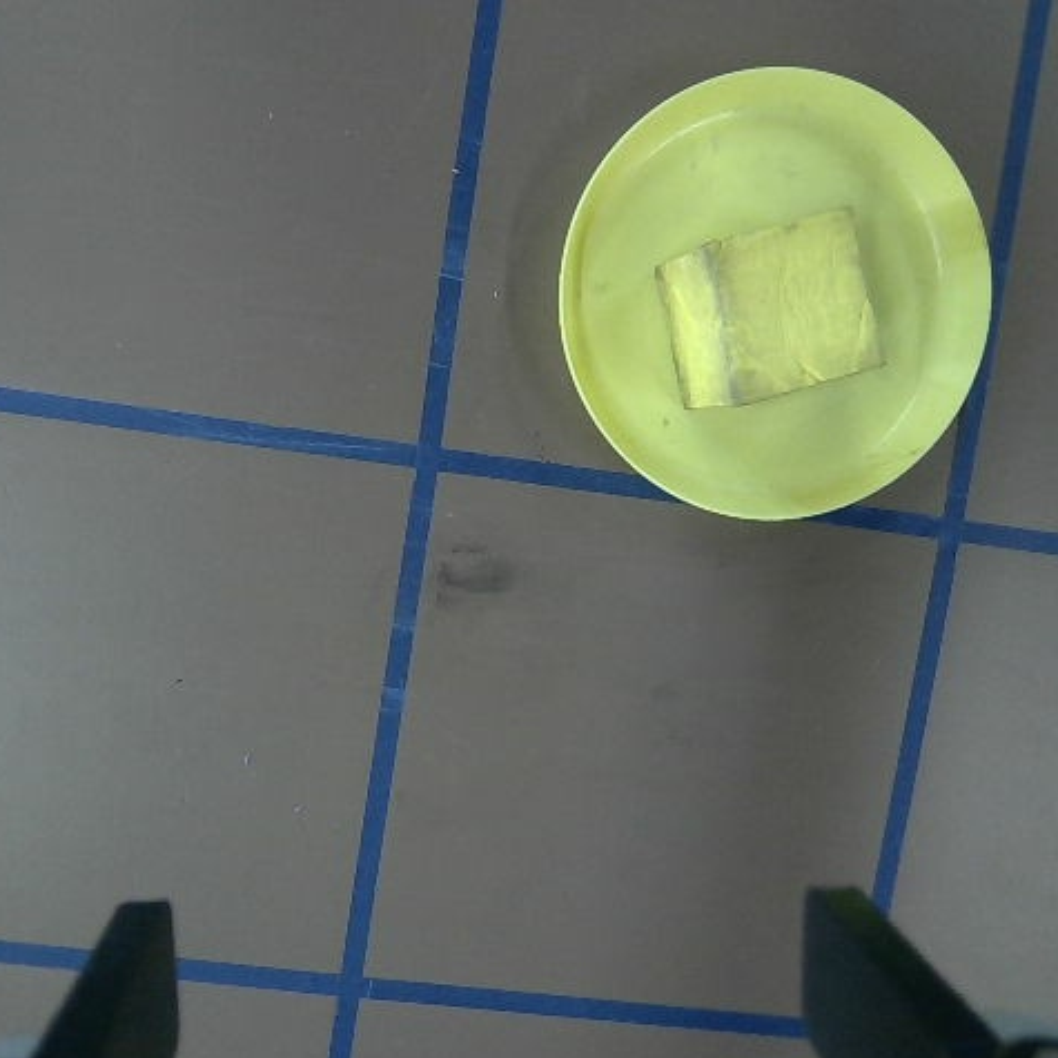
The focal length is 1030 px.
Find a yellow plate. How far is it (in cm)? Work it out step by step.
Location: (767, 145)
Edges: (775, 70), (775, 517)
Apparent size = 517 - 70 = 447 px
Real size: about 18.3 cm
Depth = focal length * real size / apparent size = 1030 * 18.3 / 447 = 42.2 cm
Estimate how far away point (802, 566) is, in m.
0.456
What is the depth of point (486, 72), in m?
0.425
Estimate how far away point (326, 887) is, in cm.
45.6
